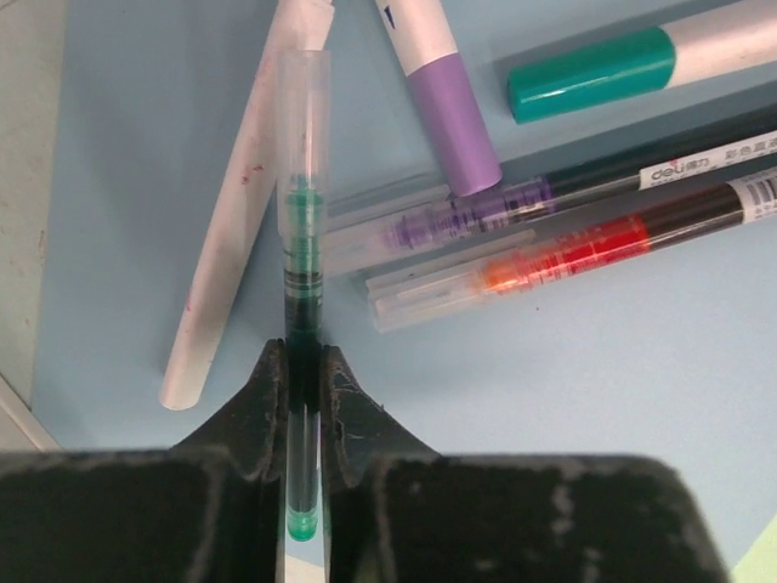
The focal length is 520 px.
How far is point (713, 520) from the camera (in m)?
0.14
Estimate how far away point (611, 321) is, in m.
0.13
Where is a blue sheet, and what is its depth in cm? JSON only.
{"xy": [656, 358], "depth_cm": 13.1}
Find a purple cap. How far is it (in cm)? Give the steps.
Position in the image: (441, 88)
Edges: (432, 62), (478, 191)
Apparent size = sqrt((478 - 432)^2 + (191 - 62)^2) = 137 px
True size ≈ 3.0 cm
Depth = focal length * true size / apparent size = 520 * 3.0 / 137 = 11.4 cm
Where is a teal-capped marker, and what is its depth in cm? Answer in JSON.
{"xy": [748, 33], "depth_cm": 9.9}
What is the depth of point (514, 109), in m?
0.11
